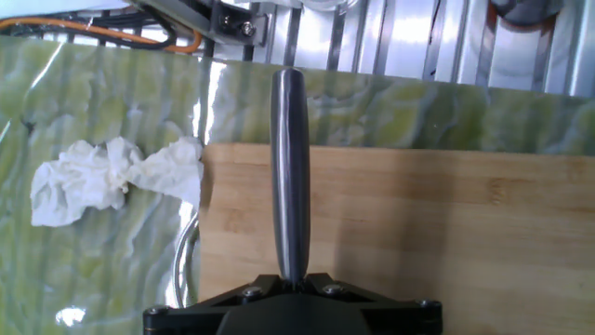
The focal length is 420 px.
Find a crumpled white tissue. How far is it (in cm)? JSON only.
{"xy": [112, 179], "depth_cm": 40.1}
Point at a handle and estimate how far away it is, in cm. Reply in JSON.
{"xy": [289, 167], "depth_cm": 15.3}
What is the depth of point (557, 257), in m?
0.296
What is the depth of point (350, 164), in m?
0.336
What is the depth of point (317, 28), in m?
0.362
